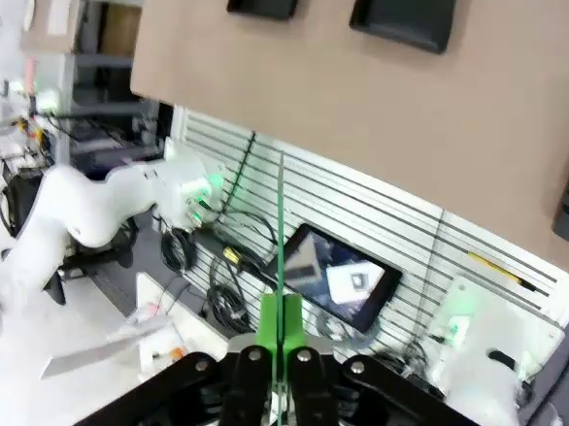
- Camera-wise, the point at 65,219 or the point at 32,368, which is closer?
- The point at 65,219.
- Taking depth into account, what's the distance between the point at 487,76 and the point at 329,49? In mm, please.
- ~238 mm.
- does the point at 409,271 exceed 1000 mm in distance from the camera
- No.
- What depth would a depth sensor at the camera report for the point at 95,374? In mm, please.
- ~2292 mm.
